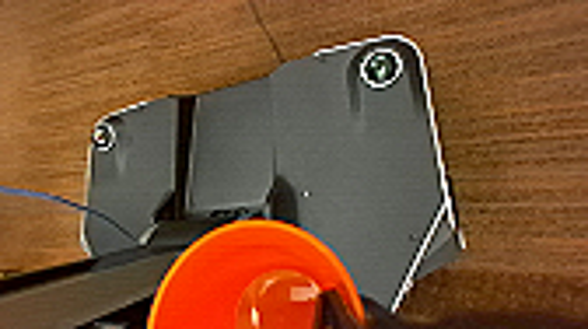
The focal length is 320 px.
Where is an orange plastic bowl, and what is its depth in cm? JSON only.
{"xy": [246, 278], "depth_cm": 16.6}
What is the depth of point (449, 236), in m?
0.37
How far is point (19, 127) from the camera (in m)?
0.98
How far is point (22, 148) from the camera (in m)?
0.97
